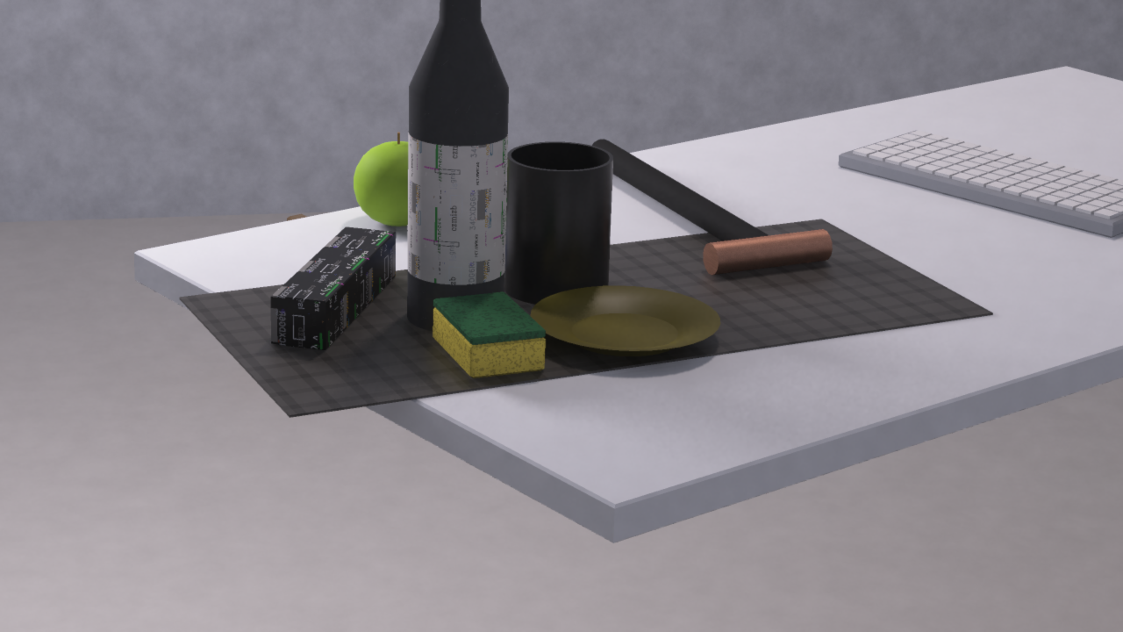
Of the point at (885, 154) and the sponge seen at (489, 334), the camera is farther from the point at (885, 154).
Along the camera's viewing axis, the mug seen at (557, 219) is 6.2 feet out.
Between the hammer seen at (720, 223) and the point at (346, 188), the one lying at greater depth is the point at (346, 188).
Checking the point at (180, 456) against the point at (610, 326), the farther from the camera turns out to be the point at (180, 456).
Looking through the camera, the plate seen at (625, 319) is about 6.1 feet away.
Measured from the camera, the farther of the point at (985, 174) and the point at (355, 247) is the point at (985, 174).
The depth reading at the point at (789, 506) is 11.6 feet.
